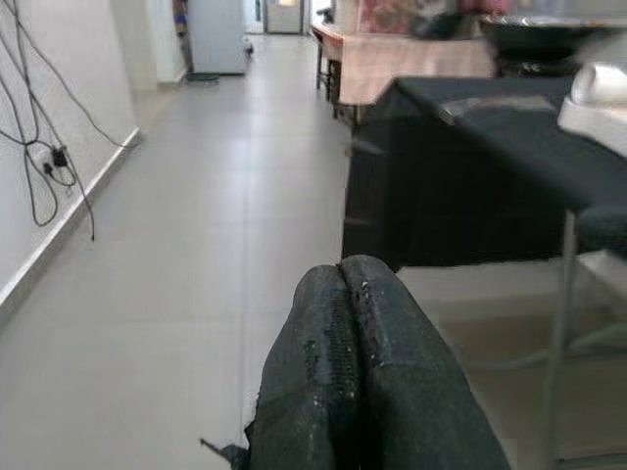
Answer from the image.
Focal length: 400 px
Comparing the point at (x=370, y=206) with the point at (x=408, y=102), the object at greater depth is the point at (x=370, y=206).
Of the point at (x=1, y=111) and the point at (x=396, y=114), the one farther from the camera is the point at (x=1, y=111).
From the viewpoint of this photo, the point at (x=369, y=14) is 51.9 inches away.
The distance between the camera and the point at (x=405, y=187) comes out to 35.1 inches.
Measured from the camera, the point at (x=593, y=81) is 19.6 inches away.
